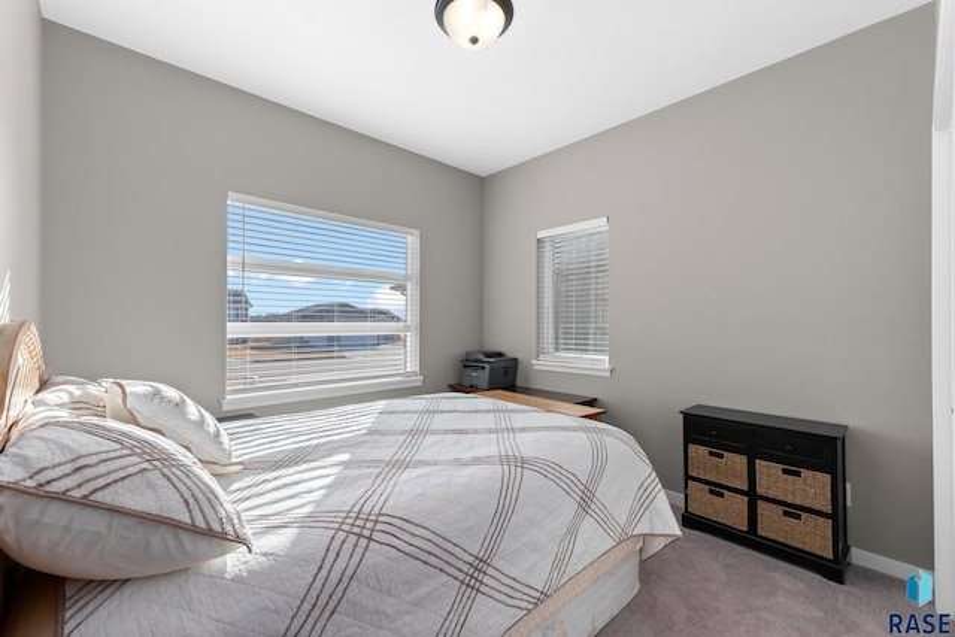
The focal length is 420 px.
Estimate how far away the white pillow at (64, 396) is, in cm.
129.7
